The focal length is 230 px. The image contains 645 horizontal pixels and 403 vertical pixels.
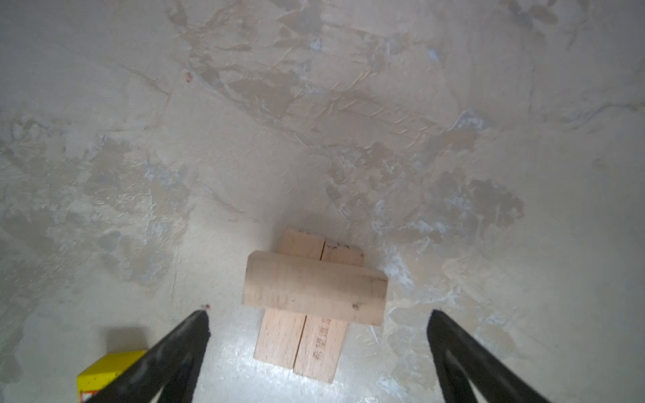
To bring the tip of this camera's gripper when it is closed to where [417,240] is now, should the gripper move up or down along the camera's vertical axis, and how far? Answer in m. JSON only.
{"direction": "up", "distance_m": 0.025}

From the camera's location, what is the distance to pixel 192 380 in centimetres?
8.5

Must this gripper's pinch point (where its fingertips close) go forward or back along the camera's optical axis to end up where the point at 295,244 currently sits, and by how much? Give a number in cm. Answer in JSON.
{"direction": "forward", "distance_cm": 4.0}

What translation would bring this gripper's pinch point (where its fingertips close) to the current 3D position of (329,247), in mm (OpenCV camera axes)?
(7, -23, 40)

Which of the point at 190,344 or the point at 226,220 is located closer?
the point at 190,344

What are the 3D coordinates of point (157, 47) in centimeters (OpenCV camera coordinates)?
(-10.5, -9.3, 14.9)

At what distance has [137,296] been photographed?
15.0cm

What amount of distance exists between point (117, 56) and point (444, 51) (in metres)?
0.214

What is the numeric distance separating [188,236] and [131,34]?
0.426 feet

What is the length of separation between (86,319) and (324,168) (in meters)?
0.184

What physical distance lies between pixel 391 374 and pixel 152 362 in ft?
0.462

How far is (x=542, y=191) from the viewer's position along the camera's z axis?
0.481ft

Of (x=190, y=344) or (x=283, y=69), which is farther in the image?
(x=283, y=69)

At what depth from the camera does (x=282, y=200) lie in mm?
148

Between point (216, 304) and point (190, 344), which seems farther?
point (216, 304)

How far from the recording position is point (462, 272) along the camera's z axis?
14.7 centimetres

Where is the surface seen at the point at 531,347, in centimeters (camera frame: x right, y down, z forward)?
(13.8, 9.0, 14.7)

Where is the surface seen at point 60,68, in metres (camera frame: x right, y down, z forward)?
(-0.170, -0.080, 0.150)

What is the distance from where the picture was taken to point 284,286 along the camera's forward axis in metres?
0.121

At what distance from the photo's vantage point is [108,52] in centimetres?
14.9

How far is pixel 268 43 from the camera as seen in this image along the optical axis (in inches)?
5.82

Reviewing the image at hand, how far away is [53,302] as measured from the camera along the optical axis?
0.494 feet

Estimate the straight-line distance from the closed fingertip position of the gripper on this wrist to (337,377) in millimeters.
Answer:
82

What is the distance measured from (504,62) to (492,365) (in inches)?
6.51

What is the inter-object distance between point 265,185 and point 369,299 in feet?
0.291
